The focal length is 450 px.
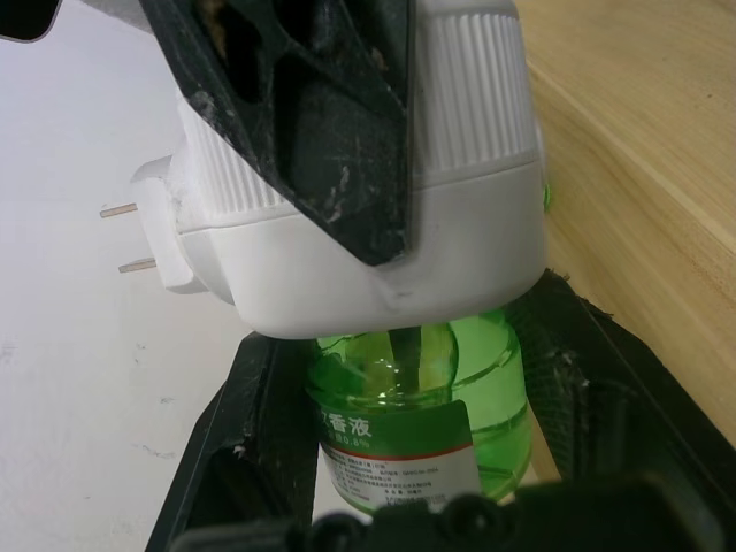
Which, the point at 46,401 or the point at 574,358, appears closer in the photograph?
the point at 574,358

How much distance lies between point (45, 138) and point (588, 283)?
13.34 inches

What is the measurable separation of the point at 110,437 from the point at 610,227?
0.258 m

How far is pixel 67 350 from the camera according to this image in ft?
0.719

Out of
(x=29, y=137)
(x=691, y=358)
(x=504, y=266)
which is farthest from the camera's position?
(x=29, y=137)

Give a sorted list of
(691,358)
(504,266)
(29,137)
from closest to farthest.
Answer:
1. (504,266)
2. (691,358)
3. (29,137)

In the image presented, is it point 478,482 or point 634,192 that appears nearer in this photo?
point 478,482

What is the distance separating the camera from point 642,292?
7.88 inches

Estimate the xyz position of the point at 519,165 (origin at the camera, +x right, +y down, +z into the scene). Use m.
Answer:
(0.020, -0.014, 0.060)

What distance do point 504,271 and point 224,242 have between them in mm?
38

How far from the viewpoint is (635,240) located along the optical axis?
0.691ft

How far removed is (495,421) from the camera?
7.7cm

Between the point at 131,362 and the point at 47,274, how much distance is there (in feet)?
0.214

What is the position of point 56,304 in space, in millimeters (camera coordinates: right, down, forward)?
(-160, 16, 230)

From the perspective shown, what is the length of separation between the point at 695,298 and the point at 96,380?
0.272 m

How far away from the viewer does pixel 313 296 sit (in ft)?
0.198

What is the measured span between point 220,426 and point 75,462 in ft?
0.583

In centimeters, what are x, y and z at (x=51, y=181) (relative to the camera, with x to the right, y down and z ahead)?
(-19.4, -5.6, 27.4)

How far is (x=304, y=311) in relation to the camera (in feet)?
0.201

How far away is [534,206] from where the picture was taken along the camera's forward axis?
62 mm

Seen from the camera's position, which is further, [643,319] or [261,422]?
[643,319]

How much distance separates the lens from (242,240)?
0.060 metres

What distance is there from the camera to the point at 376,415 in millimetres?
71
